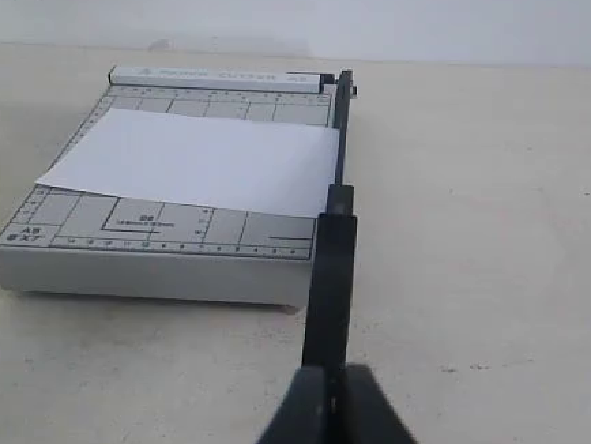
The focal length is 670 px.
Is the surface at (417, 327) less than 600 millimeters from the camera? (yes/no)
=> Yes
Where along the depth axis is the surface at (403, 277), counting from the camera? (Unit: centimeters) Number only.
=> 40
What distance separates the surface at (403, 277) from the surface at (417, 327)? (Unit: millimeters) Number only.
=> 43
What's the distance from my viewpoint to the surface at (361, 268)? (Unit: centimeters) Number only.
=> 41
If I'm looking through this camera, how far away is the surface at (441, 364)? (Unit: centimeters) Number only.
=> 34
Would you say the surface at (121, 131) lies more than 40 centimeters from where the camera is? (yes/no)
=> Yes
